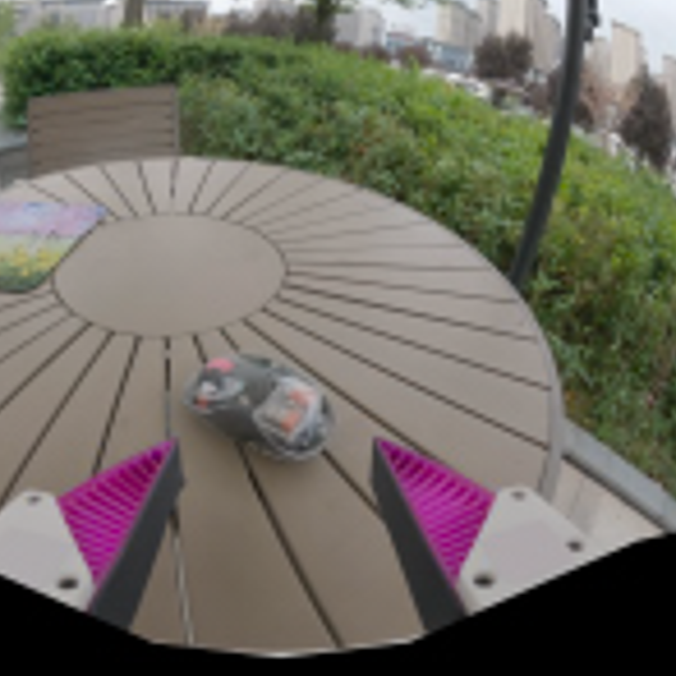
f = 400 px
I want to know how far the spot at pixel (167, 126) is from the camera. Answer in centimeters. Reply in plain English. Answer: I'd estimate 105.1 centimeters.
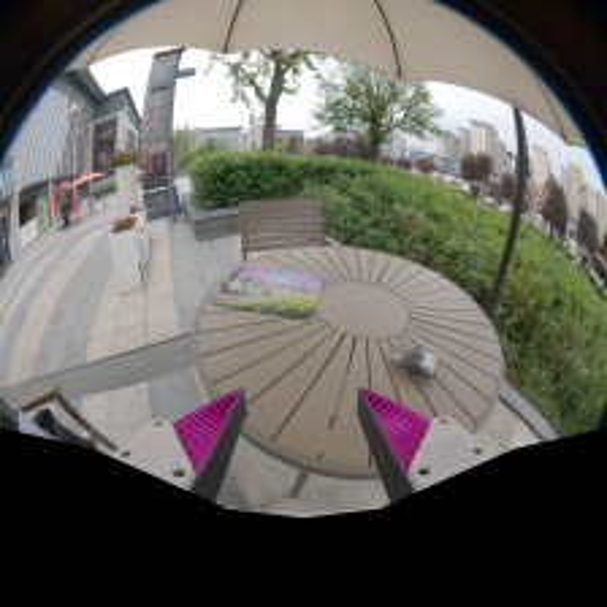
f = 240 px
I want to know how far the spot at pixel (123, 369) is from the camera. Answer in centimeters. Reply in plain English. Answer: I'd estimate 122.9 centimeters.
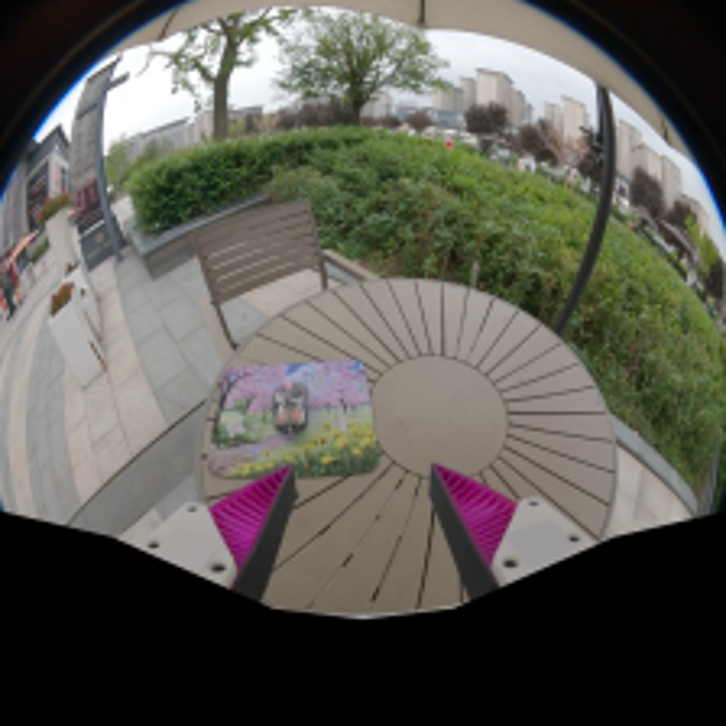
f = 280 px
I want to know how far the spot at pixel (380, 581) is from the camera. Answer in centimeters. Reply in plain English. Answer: I'd estimate 28.4 centimeters.
